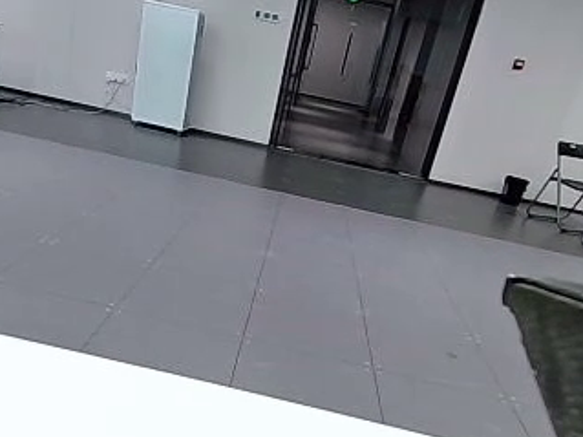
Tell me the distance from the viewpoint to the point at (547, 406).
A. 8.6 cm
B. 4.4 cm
A
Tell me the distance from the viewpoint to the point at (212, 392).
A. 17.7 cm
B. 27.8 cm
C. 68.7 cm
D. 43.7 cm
D
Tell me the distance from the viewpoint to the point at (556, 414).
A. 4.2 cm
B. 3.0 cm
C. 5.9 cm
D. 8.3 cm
D
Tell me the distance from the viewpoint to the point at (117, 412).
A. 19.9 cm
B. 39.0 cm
B
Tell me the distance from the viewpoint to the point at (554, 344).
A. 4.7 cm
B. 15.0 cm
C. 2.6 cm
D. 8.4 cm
D
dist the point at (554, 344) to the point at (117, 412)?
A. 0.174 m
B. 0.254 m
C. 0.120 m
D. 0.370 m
D
